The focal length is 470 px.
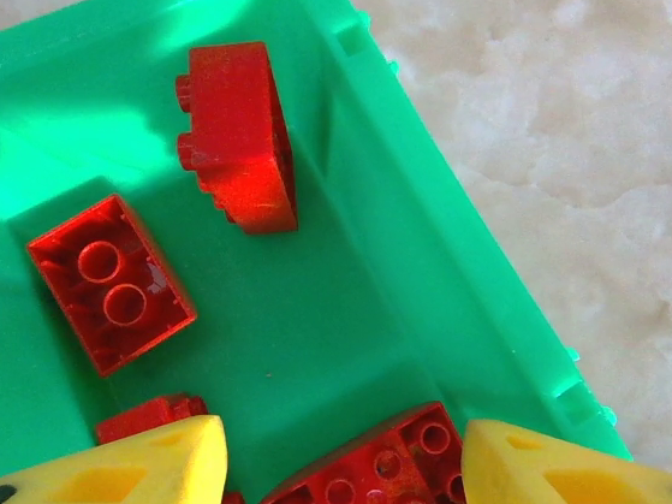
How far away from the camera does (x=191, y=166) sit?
116mm

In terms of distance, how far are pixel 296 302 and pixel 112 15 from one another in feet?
0.330

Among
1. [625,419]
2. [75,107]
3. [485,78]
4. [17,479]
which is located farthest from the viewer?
[485,78]

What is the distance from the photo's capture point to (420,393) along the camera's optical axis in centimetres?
16.3

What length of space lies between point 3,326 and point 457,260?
0.111 m

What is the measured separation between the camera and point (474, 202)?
0.599 ft

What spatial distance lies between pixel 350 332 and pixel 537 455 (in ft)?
0.320

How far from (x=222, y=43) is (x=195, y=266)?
78 mm

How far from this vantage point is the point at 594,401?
91mm

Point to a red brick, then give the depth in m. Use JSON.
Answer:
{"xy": [368, 488], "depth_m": 0.137}

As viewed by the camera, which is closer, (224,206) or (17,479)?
(17,479)

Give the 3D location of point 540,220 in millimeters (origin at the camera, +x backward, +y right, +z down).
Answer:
(-182, 79, -12)

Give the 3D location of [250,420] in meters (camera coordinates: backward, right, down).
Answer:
(-0.159, -0.029, 0.057)

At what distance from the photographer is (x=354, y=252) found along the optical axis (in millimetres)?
172

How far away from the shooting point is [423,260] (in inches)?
4.53

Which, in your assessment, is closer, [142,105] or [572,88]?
[142,105]

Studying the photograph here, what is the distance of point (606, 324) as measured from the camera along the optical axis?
0.174 metres

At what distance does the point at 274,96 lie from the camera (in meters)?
0.123
